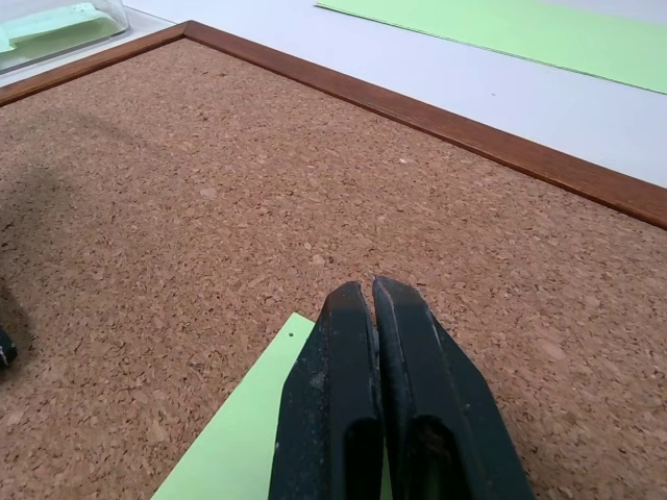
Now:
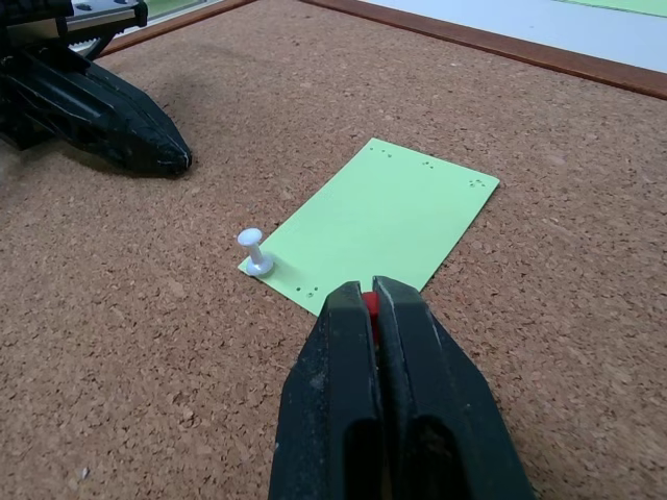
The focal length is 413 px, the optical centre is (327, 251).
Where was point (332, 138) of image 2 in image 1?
[237, 299]
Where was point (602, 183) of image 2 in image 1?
[622, 402]
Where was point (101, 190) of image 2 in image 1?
out of view
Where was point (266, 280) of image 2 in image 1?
out of view
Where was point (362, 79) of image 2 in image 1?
[284, 184]
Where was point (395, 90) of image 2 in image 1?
[328, 205]
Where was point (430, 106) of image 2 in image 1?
[375, 238]
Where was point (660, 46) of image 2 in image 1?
[636, 127]
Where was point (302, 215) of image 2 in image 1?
[178, 480]
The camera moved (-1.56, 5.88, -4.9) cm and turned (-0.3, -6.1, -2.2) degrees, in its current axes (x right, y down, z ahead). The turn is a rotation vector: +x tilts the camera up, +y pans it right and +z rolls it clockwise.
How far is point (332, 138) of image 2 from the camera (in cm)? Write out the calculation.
Match in image 1: (237, 299)
Lens distortion: small
Corrected for the turn = (237, 299) rotated by (0.3, 6.1, 2.2) degrees = (281, 293)
Parallax in y = 293 - 138 = 155 px
Pixels from centre = 293 - 251 = 42 px
Depth = (focal length × move down - pixels from centre × move ahead) / parallax = (413 × 5.88 - 42 × (-4.9)) / 155 = (2428.44 - (-205.8)) / 155 = 2634.24 / 155 = 17.0 cm
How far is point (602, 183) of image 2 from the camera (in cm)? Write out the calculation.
Match in image 1: (622, 402)
Lens distortion: small
Corrected for the turn = (622, 402) rotated by (0.3, 6.1, 2.2) degrees = (687, 426)
Parallax in y = 426 - 183 = 243 px
Pixels from centre = 426 - 251 = 175 px
Depth = (focal length × move down - pixels from centre × move ahead) / parallax = (413 × 5.88 - 175 × (-4.9)) / 243 = (2428.44 - (-857.5)) / 243 = 3285.94 / 243 = 13.5 cm
